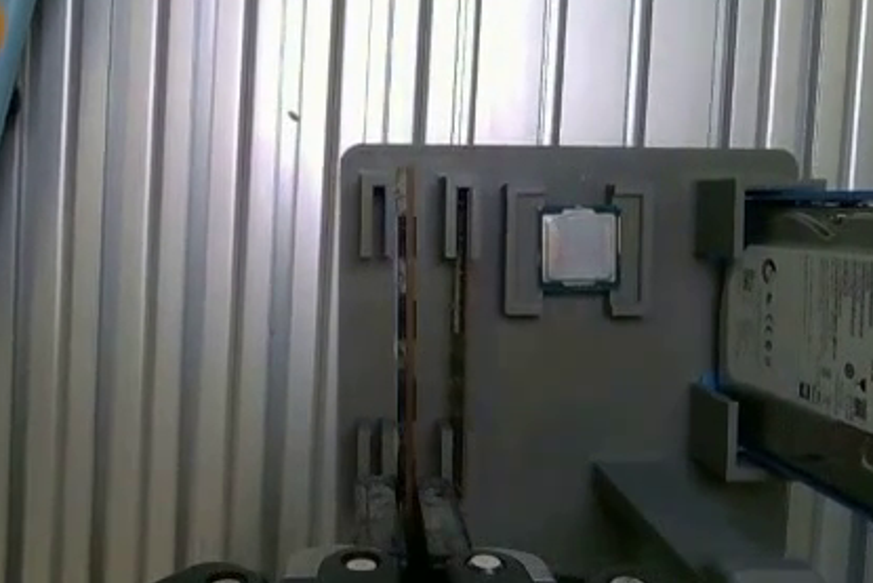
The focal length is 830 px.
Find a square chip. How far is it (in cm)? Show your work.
Location: (579, 243)
Edge pixels: (579, 207), (579, 289)
Size in pixels = 289 - 207 = 82 px
Physical size ≈ 3.6 cm
Distance from the camera = focal length · physical size / size in pixels = 830 · 3.6 / 82 = 36.4 cm
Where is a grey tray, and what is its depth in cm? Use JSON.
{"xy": [510, 424], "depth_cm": 37.7}
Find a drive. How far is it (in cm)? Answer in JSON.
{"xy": [846, 339], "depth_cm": 28.5}
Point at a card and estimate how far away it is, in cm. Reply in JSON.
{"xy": [459, 339], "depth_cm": 37.2}
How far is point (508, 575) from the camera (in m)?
0.11
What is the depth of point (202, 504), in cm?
38.4
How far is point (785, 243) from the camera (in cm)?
32.2
